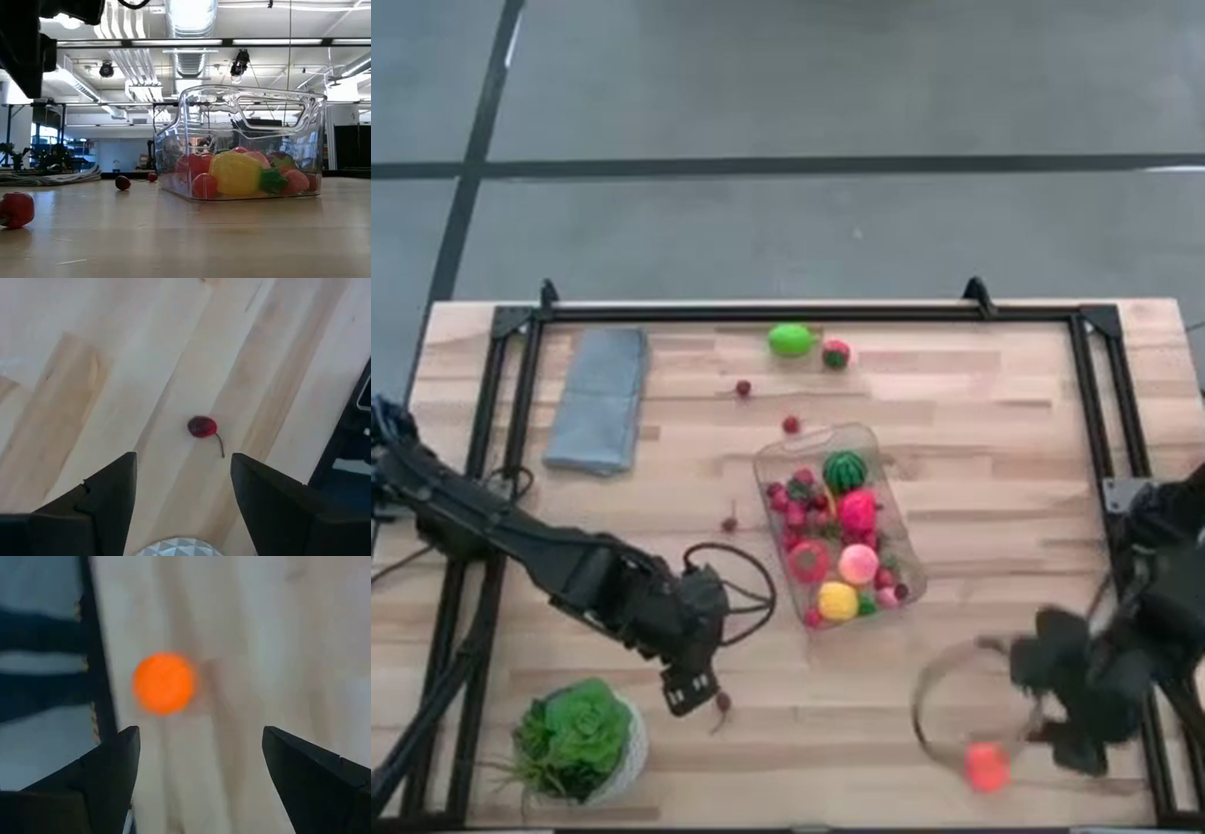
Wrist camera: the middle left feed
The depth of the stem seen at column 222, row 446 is 22.8 centimeters.
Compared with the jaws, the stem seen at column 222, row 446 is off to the right.
